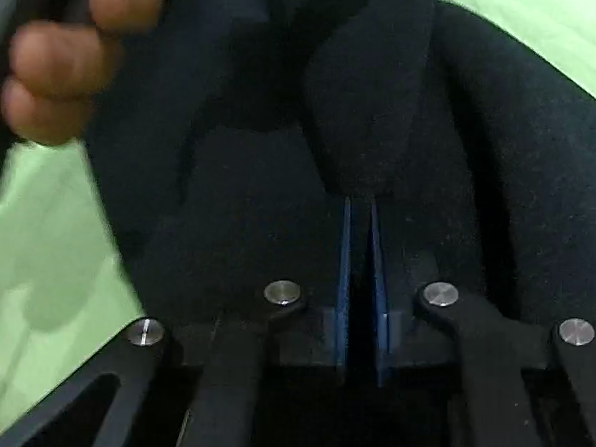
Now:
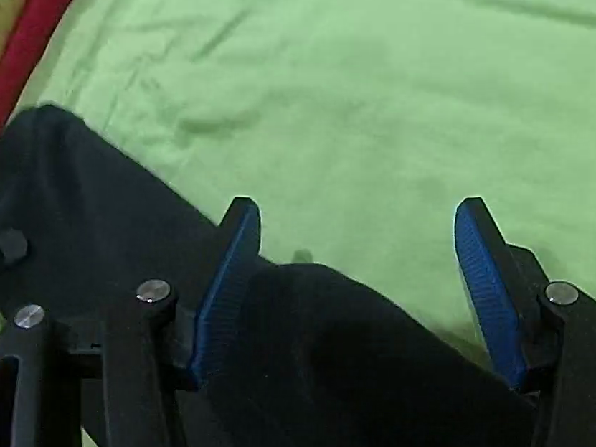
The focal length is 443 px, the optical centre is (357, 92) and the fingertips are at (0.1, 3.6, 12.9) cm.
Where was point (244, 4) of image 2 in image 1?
out of view
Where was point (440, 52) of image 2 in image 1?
out of view
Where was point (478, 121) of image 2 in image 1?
out of view
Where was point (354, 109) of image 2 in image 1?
[542, 36]
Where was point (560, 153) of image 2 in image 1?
out of view
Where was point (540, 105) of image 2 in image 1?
out of view
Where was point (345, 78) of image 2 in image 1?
[533, 12]
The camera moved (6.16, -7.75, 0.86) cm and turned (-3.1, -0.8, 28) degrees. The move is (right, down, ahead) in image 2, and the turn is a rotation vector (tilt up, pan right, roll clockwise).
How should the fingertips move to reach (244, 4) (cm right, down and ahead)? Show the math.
Same point in image 1: out of view, so can't triangulate
Depth by eye ≈ 23.7 cm
Right of the camera ≈ -6.3 cm
Down from the camera ≈ -4.9 cm
From the fingertips = (right, down, depth) - fingertips = (-6.3, -4.9, 23.7) - (0.1, 3.6, 12.9) = (-6.4, -8.5, 10.8) cm
Between the fingers? no
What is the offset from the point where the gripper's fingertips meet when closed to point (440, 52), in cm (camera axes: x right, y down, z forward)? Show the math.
Same point in image 1: out of view, so can't triangulate
Depth by eye ≈ 16.8 cm
Right of the camera = (x - centre x) · depth / focal length = (440 - 357) · 16.8 / 443 = 3.1 cm
Down from the camera = (y - centre y) · depth / focal length = (52 - 92) · 16.8 / 443 = -1.5 cm
From the fingertips = (right, down, depth) - fingertips = (3.1, -1.5, 16.8) - (0.1, 3.6, 12.9) = (3.0, -5.1, 3.9) cm
Between the fingers? no
